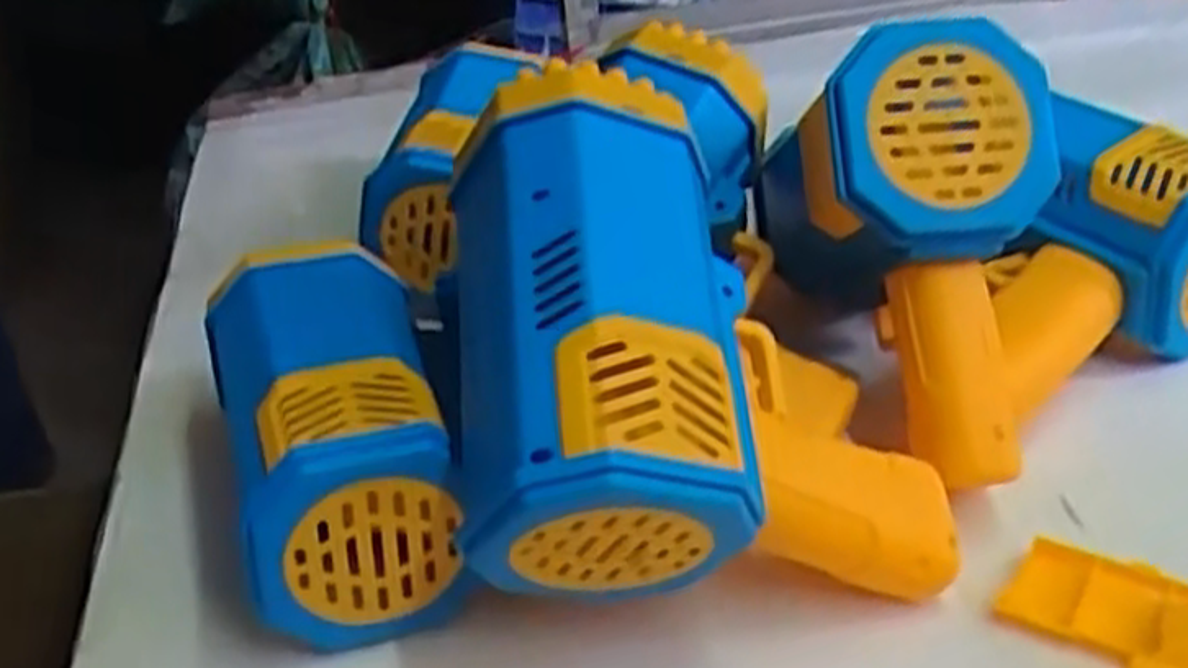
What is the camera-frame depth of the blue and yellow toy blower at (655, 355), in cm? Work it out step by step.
Opposite edges: (614, 68), (614, 595)
Real size parallel to the image plane ≈ 16.4 cm
Size in the image = 595 − 68 = 527 px
Focal length ≈ 1210 px
Distance = focal length × real size / size in the image = 1210 × 16.4 / 527 = 37.7 cm
